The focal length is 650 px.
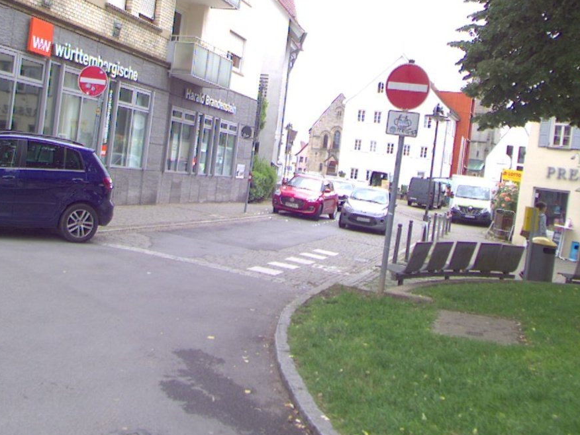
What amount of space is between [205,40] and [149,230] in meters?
9.57

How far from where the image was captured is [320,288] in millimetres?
8903

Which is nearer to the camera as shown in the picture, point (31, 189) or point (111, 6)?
point (31, 189)

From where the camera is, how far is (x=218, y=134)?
74.9 ft

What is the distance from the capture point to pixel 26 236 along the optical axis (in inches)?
412

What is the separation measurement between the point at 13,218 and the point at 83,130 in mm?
7019

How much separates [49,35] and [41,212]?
5024 mm

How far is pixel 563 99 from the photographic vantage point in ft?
31.5

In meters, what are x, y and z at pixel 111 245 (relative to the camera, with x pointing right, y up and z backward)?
(-2.99, -0.45, -10.84)

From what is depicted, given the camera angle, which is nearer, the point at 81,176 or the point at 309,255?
the point at 81,176

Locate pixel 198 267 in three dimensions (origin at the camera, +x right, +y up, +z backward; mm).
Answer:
(-1402, -723, -9940)

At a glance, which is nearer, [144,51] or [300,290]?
[300,290]

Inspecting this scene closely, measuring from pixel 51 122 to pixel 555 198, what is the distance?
20.1 metres

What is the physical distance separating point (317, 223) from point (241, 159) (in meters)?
4.83

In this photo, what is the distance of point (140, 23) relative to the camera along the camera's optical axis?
16.8m

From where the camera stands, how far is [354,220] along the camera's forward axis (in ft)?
70.7

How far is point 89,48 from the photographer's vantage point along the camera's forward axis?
14.8m

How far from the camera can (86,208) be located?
10407 mm

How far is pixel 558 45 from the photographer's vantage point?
8922 mm

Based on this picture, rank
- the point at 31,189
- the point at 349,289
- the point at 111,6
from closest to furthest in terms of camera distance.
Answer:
the point at 349,289 → the point at 31,189 → the point at 111,6

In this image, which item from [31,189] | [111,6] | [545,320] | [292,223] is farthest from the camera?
[292,223]

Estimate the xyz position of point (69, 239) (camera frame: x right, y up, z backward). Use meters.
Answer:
(-3.53, -0.33, -10.32)

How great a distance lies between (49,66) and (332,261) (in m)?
7.11
